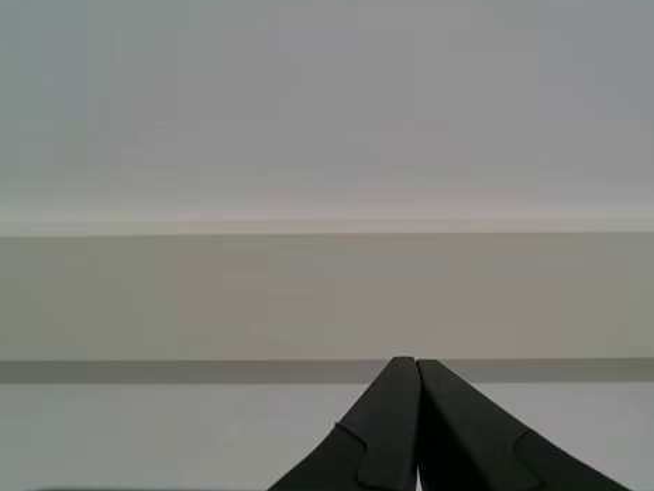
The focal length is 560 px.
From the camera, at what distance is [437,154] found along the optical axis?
359 millimetres

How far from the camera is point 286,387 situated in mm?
407

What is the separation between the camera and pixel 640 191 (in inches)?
13.92

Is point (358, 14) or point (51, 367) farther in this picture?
point (51, 367)

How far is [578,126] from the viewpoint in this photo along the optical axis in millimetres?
347

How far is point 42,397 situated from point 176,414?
0.341ft

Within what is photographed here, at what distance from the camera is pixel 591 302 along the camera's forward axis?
0.369m

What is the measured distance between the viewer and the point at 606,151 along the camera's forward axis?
34.9 centimetres

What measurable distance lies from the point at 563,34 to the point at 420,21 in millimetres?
87

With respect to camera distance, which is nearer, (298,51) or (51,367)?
(298,51)

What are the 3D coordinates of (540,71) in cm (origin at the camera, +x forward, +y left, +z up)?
(34.1, -13.2, 10.8)

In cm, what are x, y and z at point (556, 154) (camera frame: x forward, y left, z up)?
(35.3, -14.8, 5.9)

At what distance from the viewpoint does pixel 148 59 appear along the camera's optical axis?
36.0cm

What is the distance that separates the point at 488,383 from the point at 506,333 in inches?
1.60

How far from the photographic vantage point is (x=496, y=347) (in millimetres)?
382

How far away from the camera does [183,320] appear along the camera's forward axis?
0.398 m

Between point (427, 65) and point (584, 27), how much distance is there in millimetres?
97

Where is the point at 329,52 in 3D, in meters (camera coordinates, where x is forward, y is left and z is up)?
(0.349, -0.002, 0.119)

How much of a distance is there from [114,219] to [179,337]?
0.308ft

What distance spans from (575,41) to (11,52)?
13.87 inches

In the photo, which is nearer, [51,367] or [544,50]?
[544,50]
